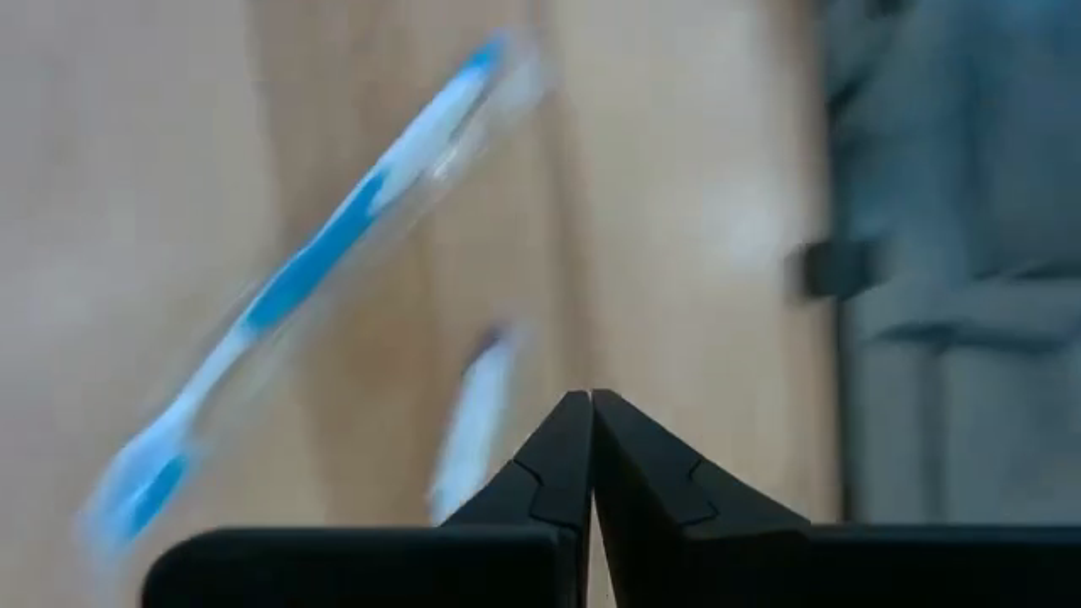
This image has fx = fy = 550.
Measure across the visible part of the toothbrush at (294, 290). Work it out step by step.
True size ≈ 19.7 cm
Edge pixels: (92, 541), (500, 37)
Size in pixels = √((500 - 92)² + (541 - 37)²) = 648 px
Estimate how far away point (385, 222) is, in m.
0.177
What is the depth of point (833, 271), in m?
0.256
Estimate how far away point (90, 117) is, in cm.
14.4
